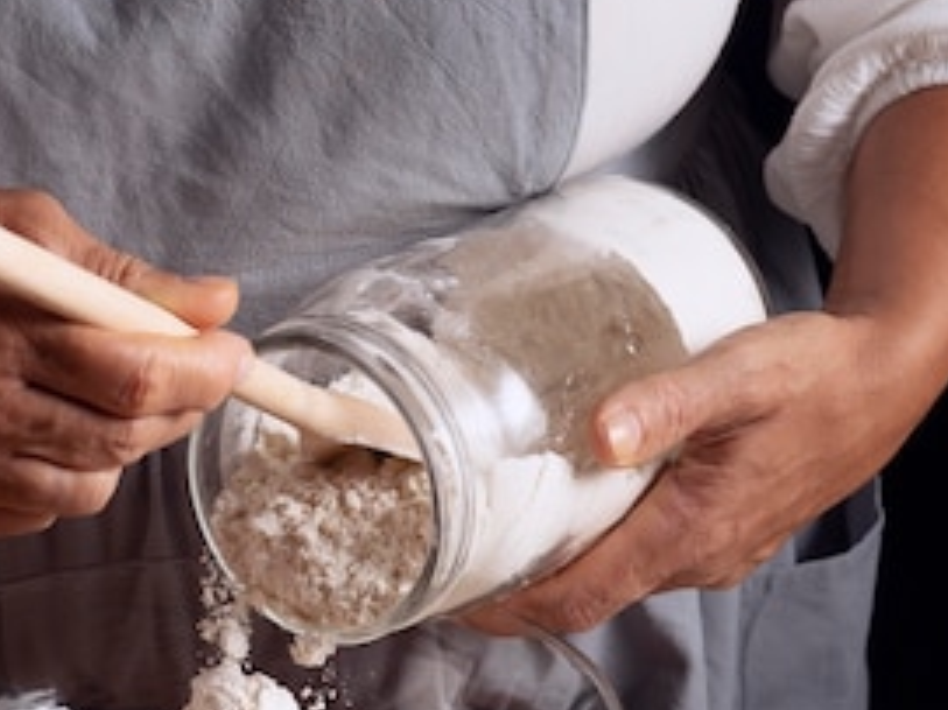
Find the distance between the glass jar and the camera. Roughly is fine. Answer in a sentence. Along the camera's viewing axis, the glass jar is 112 cm out.
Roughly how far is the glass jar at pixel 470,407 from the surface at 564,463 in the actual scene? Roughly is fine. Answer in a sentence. As the crow flies, the glass jar at pixel 470,407 to the surface at 564,463 is 5 cm.
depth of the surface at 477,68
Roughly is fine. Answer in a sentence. Seen from the camera, the surface at 477,68 lies at a depth of 130 cm.
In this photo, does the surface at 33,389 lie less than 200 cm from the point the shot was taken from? yes
